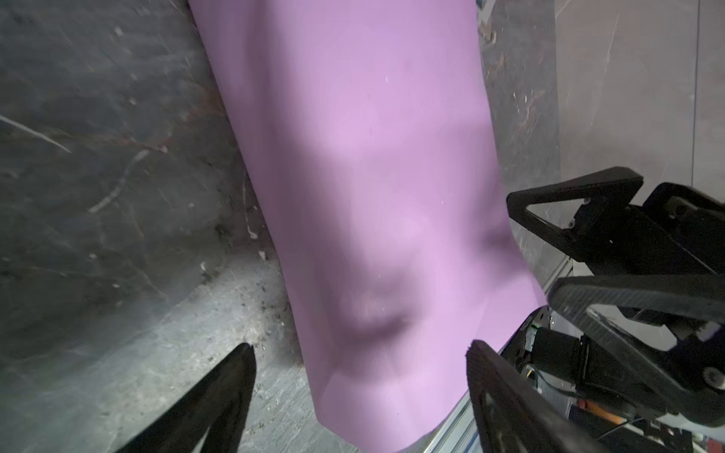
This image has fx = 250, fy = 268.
[request] From the tips of the fingers, how far forward along the approach axis is the lilac paper at [351, 83]? A rough figure will do.
[reply] 4 centimetres
[request] to point at the lilac paper at [351, 83] how must the gripper move in left right and up down
A rough figure will do.
[reply] 0 centimetres to the left and 9 centimetres up
